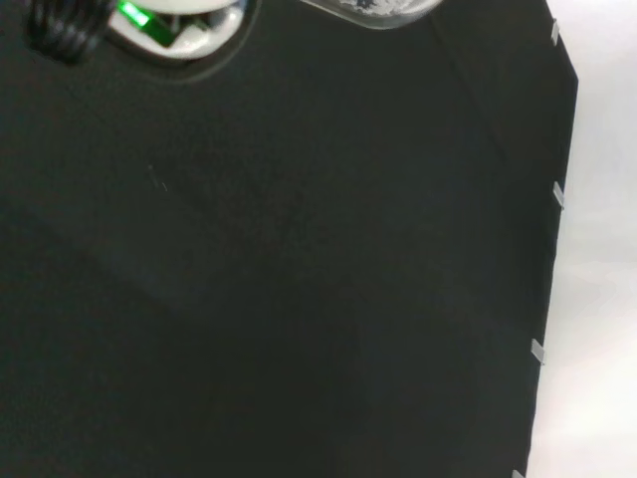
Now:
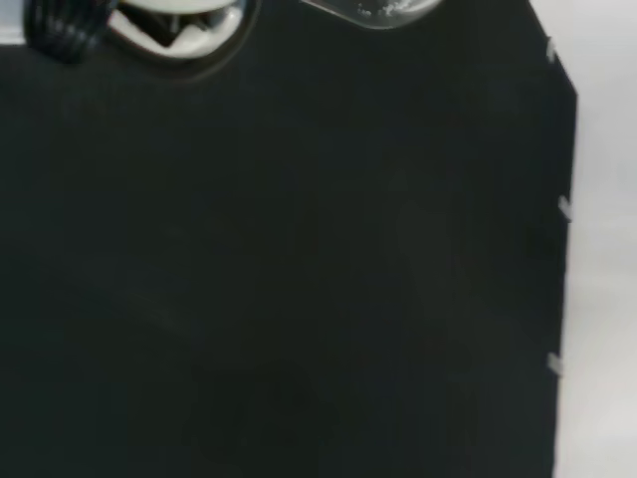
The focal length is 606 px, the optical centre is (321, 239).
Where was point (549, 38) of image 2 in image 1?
[555, 20]
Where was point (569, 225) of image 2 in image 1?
[561, 213]
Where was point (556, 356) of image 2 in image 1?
[540, 343]
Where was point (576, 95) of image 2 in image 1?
[577, 80]
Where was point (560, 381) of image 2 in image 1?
[541, 369]
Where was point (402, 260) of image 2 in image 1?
[396, 234]
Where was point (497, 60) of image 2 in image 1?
[503, 36]
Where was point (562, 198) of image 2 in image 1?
[556, 184]
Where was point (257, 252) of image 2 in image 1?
[249, 213]
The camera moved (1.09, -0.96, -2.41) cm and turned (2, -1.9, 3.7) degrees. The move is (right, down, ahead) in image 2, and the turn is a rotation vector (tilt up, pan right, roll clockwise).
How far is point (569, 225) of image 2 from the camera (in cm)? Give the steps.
Same point in image 1: (561, 213)
Lens distortion: small
Corrected for the turn = (561, 213) rotated by (-2, 1.9, -3.7) degrees = (583, 218)
Parallax in x = 583 − 569 = 14 px
Pixels from centre = 583 − 321 = 262 px
Depth = (focal length × move right − pixels from centre × move ahead) ÷ parallax = (606 × 1.09 − 262 × (-2.41)) ÷ 14 = (660.54 − (-631.42)) ÷ 14 = 1291.96 ÷ 14 = 92.3 cm
